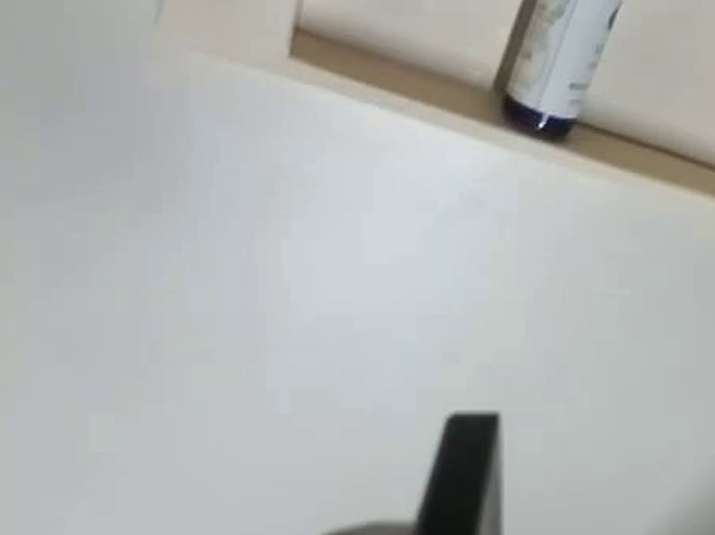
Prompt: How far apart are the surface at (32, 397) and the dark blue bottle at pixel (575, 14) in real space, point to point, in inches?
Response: I get 9.0in.

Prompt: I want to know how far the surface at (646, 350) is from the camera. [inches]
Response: That's 16.5in.

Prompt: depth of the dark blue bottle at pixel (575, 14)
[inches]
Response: I'd say 13.4in.

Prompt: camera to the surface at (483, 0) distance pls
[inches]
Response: Maybe 14.1in.

